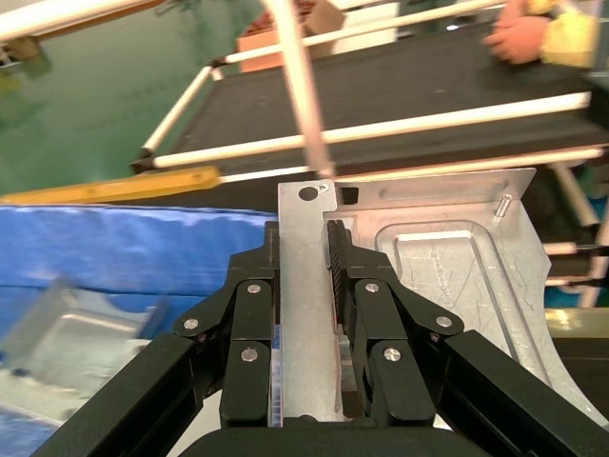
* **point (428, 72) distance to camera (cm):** 115
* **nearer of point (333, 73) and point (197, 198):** point (197, 198)
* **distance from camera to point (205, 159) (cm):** 96
